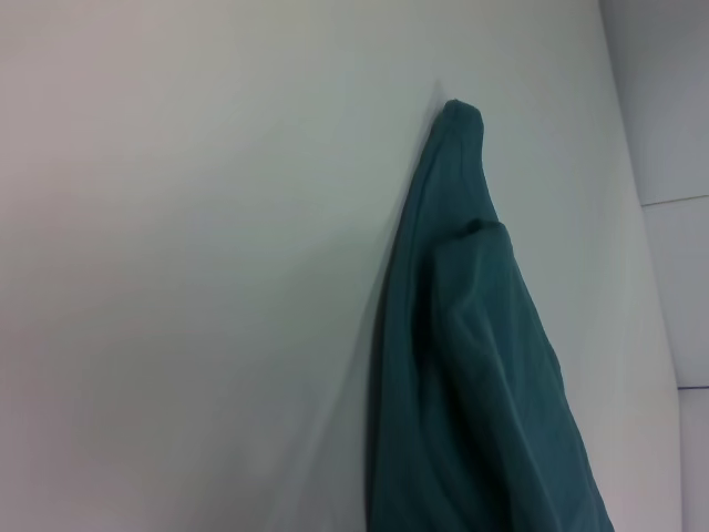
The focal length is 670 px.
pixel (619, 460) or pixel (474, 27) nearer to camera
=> pixel (474, 27)
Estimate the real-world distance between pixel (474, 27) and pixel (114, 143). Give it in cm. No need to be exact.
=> 27 cm
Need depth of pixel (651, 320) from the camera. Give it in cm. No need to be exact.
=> 90 cm
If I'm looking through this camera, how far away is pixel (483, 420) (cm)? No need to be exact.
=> 21 cm
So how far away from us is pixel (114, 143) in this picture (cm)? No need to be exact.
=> 13 cm
